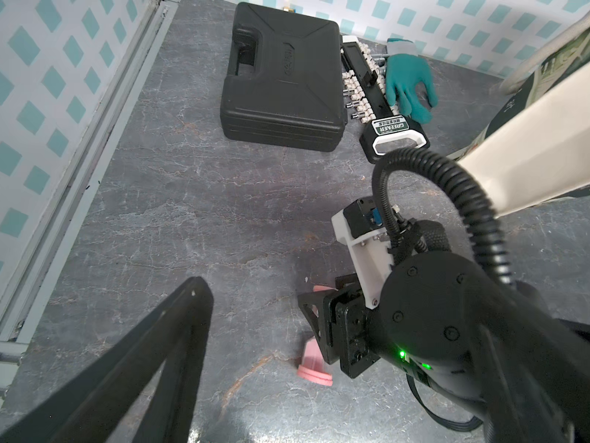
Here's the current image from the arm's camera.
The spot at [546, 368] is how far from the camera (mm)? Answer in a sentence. The z-distance from the camera to the spot at [546, 368] is 62 millimeters.
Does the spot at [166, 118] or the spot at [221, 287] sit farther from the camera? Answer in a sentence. Looking at the spot at [166, 118] and the spot at [221, 287], the one further back is the spot at [166, 118].
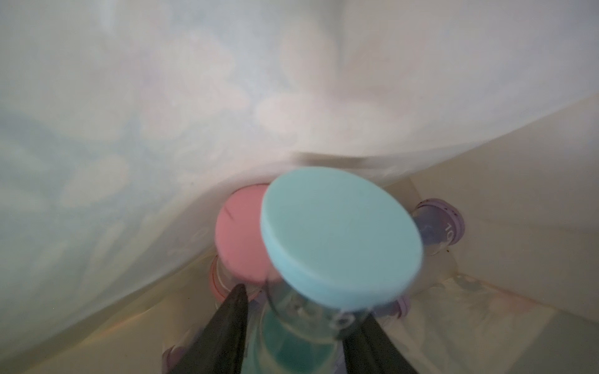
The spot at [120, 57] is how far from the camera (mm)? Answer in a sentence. The z-distance from the camera to the spot at [120, 57] is 42 millimeters.
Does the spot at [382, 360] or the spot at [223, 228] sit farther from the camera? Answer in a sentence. Looking at the spot at [382, 360] and the spot at [223, 228], the one further back is the spot at [223, 228].
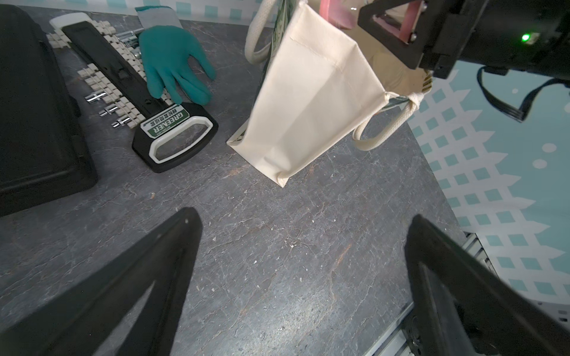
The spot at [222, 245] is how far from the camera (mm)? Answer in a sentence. The z-distance from the camera to the spot at [222, 245] is 326 millimeters.
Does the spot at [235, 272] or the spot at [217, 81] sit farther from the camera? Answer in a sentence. Looking at the spot at [235, 272] and the spot at [217, 81], the one further back is the spot at [217, 81].
